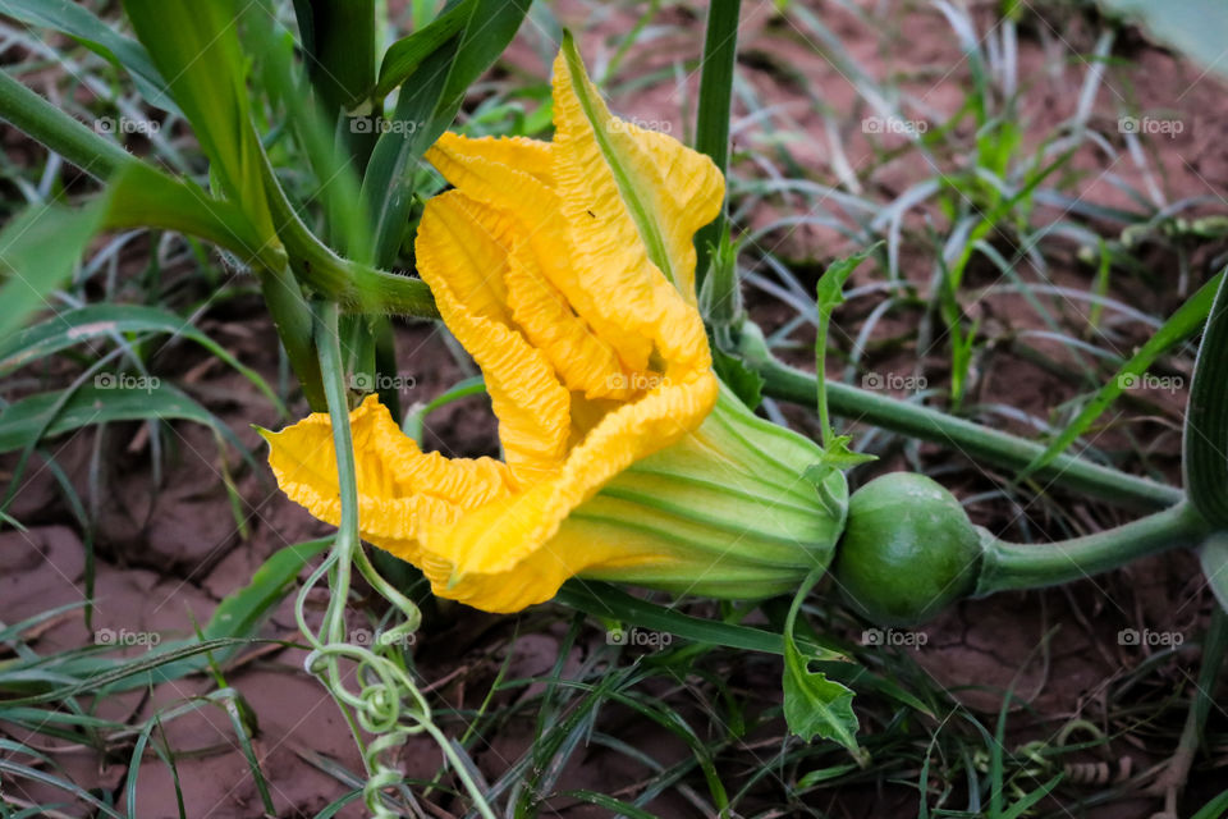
[request] Q: distance between the yellow pumpkin flower near (x=578, y=384) and the green leaf near (x=720, y=634)? Give it in centimetres. Tell me briefly.
[reply] Looks like 7.7 cm.
[request] I want to know how far the point at (x=875, y=175) is from the camera. Give it in centimetres. Tell me briefly.
[reply] Depth: 64.2 cm.
[request] Of the hairy stem near (x=1086, y=550) and the point at (x=306, y=451), which is a longer way from the camera? Tell me briefly.
[reply] I think the hairy stem near (x=1086, y=550).
[request] Depth reading at the thick green stem near (x=954, y=431)? Give it in centimetres. Tell me briefly.
[reply] Close to 48.5 cm.
[request] is the yellow pumpkin flower further away than 20 cm from cam
Answer yes or no.
[reply] yes
[request] camera to the green leaf near (x=720, y=634) distance pls
Give it in centimetres. Tell me briefly.
[reply] Looks like 42.4 cm.
[request] Estimate depth: the point at (x=526, y=410). Give it in centimetres. Tell me briefly.
[reply] It's 38.8 cm away.
[request] If you measured straight from the thick green stem near (x=954, y=431) to the hairy stem near (x=1086, y=550) with a ruler, what would you get? Give it in centimetres. Tell me briefly.
[reply] 5.5 cm or so.
